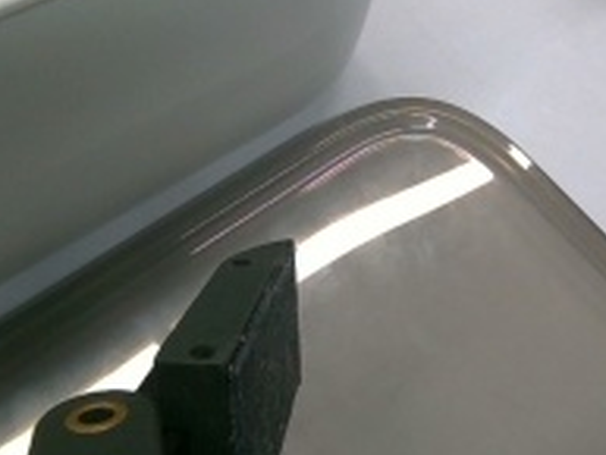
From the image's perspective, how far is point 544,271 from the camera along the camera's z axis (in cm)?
16.8

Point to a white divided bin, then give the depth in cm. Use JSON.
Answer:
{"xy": [17, 111], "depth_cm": 11.2}

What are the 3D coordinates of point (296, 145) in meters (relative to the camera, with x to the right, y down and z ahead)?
(-0.001, -0.021, 0.179)

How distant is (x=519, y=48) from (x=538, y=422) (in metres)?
0.115

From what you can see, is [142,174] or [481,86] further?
[481,86]

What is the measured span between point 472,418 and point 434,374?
0.043 ft

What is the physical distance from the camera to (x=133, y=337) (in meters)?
0.152

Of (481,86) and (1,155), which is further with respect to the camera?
(481,86)

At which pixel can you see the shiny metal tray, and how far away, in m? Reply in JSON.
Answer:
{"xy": [425, 428], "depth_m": 0.147}

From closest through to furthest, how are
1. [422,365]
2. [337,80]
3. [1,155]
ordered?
[1,155], [422,365], [337,80]

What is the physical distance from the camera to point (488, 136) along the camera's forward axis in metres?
0.188

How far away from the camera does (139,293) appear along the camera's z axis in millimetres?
157

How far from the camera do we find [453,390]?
15.1 cm

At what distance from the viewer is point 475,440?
0.146 m

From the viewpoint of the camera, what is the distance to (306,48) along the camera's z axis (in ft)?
0.515

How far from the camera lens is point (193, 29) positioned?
124 millimetres

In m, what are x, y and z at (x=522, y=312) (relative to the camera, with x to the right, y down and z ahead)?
(0.055, 0.021, 0.162)

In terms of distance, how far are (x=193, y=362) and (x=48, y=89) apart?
6.0cm

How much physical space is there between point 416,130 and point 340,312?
0.058 metres
